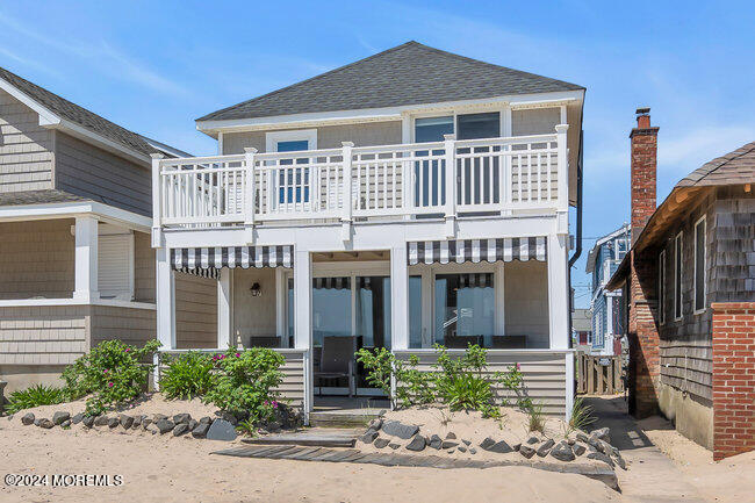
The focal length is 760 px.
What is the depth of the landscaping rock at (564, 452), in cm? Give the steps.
Edges: (550, 454), (574, 454)
True span ≈ 27.9 cm
Span in the image = 574 - 550 = 24 px
Depth = focal length × true span / span in the image = 760 × 27.9 / 24 = 883.5 cm
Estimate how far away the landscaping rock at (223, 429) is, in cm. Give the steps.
Edges: (206, 434), (237, 434)
True span ≈ 39.9 cm
Span in the image = 237 - 206 = 31 px
Depth = focal length × true span / span in the image = 760 × 39.9 / 31 = 978.2 cm
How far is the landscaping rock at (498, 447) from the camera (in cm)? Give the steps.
Edges: (486, 448), (513, 448)
True span ≈ 30.3 cm
Span in the image = 513 - 486 = 27 px
Depth = focal length × true span / span in the image = 760 × 30.3 / 27 = 852.9 cm
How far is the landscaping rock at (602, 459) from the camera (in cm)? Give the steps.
Edges: (587, 455), (615, 466)
True span ≈ 34.1 cm
Span in the image = √((615 - 587)² + (466 - 455)²) = 30 px
Depth = focal length × true span / span in the image = 760 × 34.1 / 30 = 863.9 cm
